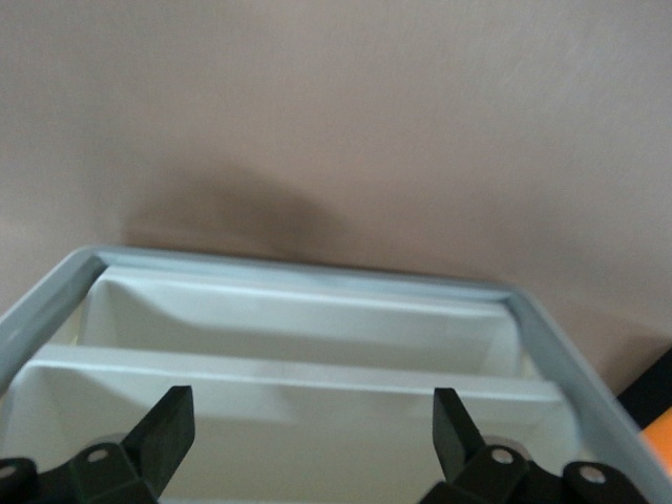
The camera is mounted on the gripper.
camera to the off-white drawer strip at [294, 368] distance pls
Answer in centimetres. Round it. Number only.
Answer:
19
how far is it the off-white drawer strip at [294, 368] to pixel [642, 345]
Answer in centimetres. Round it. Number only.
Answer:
27
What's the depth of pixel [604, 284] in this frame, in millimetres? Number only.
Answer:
271
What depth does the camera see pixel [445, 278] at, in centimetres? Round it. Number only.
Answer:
27
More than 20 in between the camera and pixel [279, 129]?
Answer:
No.
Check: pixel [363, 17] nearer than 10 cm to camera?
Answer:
No.
